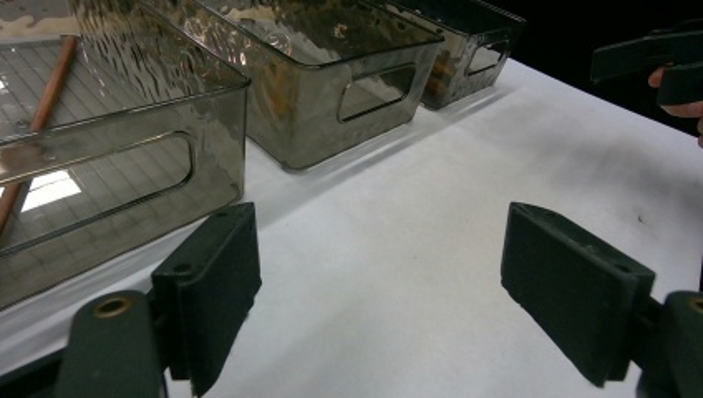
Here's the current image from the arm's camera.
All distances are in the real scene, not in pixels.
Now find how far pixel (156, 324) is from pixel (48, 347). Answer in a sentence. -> The direct distance between pixel (48, 347) and pixel (156, 324) works out to 11.5 centimetres.
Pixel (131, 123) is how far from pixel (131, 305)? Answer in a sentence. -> Going straight from pixel (131, 305) to pixel (131, 123) covers 9.8 centimetres.
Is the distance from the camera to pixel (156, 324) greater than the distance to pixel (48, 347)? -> No.
